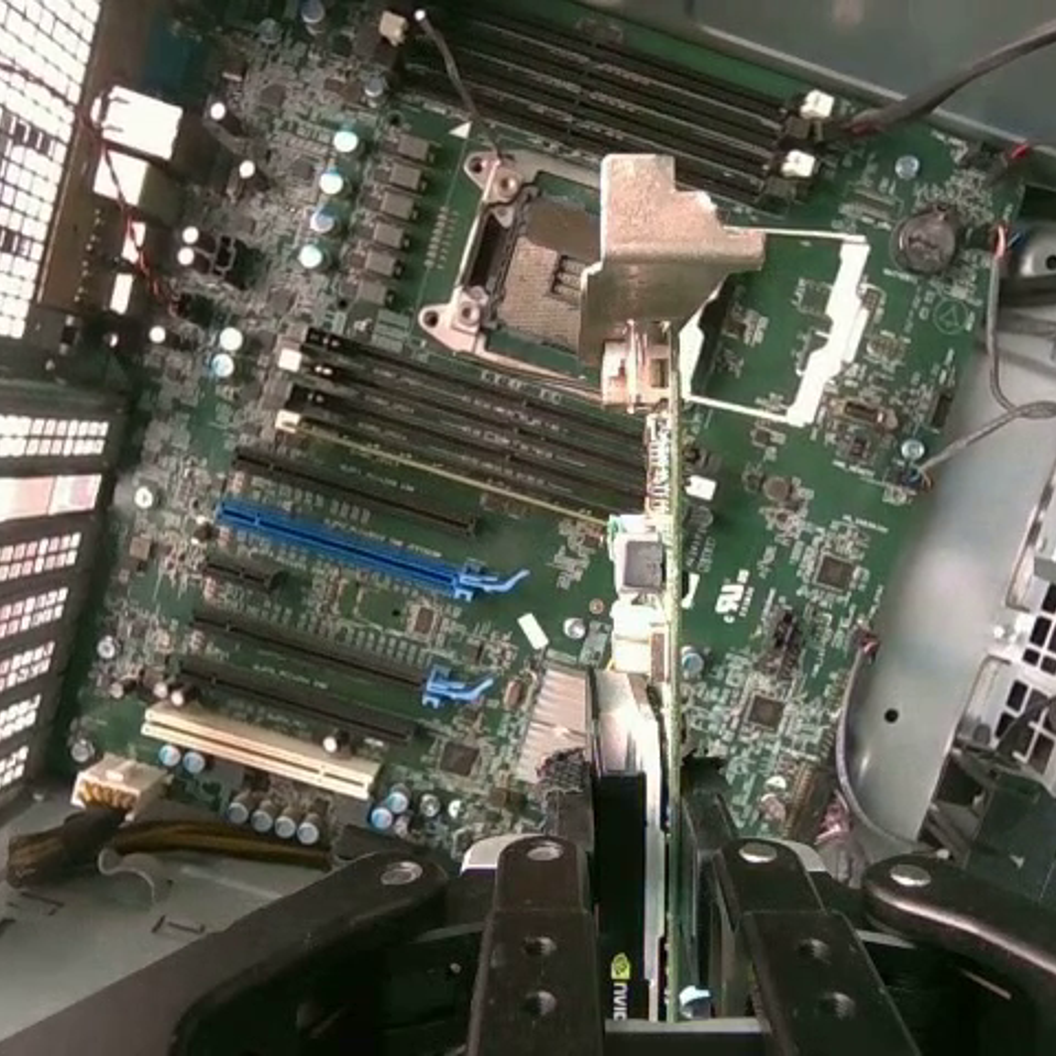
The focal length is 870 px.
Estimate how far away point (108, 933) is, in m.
0.263
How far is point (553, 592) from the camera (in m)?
0.323
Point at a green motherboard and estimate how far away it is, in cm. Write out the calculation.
Position in the image: (432, 438)
Edge pixels: (152, 344), (906, 543)
Apparent span = √((906 - 152)² + (543 - 344)²) = 780 px
Real span ≈ 28.6 cm
Depth = focal length × real span / apparent span = 870 × 28.6 / 780 = 31.9 cm
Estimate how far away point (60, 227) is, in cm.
27.4
